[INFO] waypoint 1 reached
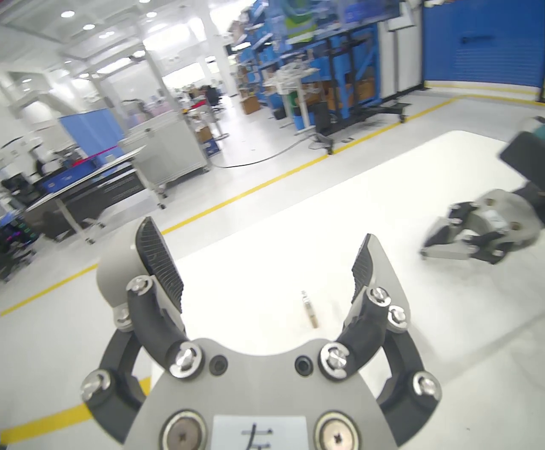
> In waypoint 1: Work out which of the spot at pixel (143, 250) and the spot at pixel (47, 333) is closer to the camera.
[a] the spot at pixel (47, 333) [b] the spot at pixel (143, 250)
b
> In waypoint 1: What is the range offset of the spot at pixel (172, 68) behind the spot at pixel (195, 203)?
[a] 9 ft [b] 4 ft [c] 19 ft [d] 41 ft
a
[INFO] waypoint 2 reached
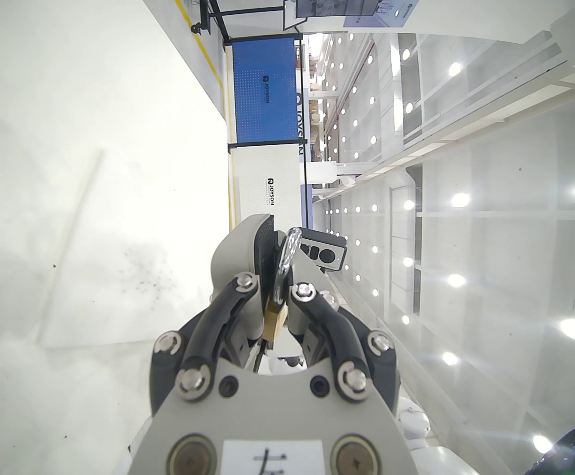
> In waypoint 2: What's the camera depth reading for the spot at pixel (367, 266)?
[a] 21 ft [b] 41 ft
a
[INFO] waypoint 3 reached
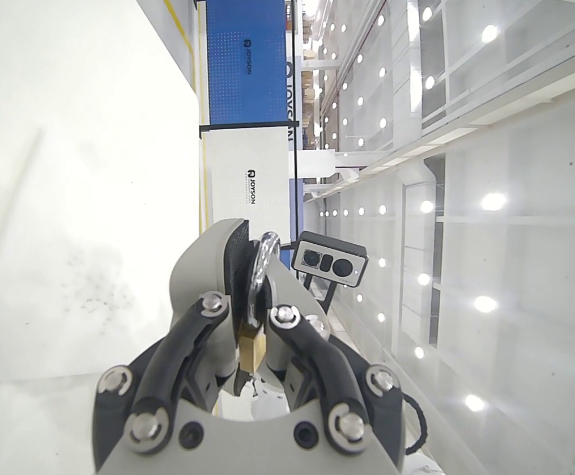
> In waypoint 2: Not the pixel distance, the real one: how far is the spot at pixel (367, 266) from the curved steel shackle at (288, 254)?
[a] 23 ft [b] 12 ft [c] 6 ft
a
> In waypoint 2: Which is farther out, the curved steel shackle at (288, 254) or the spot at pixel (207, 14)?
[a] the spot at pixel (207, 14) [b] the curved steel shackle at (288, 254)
a
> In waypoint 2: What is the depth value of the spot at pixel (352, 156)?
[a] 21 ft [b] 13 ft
a
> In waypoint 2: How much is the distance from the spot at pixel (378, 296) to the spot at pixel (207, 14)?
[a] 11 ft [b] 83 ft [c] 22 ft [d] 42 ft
c
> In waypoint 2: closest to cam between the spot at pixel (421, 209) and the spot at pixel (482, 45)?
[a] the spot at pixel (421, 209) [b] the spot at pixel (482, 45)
b
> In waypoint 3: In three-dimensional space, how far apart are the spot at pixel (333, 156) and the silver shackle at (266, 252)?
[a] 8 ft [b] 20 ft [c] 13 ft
b
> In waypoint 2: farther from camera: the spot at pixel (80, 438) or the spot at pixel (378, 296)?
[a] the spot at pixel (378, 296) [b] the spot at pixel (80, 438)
a
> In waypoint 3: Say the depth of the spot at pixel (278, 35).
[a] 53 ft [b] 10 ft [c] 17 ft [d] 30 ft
b
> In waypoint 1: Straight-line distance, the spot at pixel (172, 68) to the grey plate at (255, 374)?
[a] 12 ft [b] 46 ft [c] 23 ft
c
